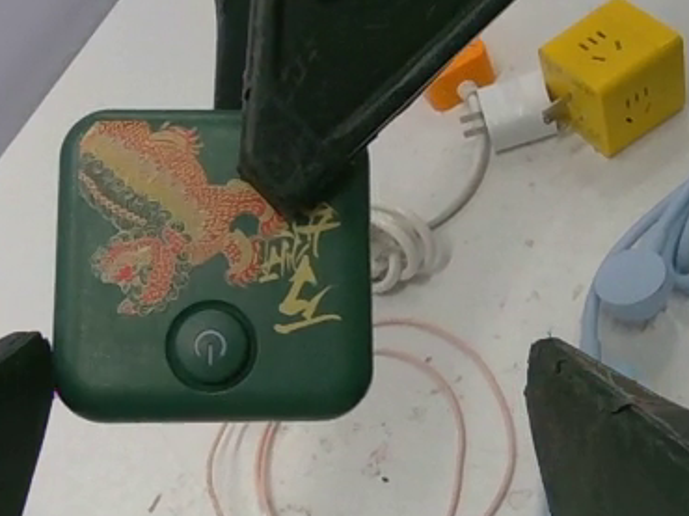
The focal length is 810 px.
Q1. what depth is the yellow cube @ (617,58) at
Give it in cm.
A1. ~45.7 cm

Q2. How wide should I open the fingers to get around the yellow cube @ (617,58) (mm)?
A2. ~80 mm

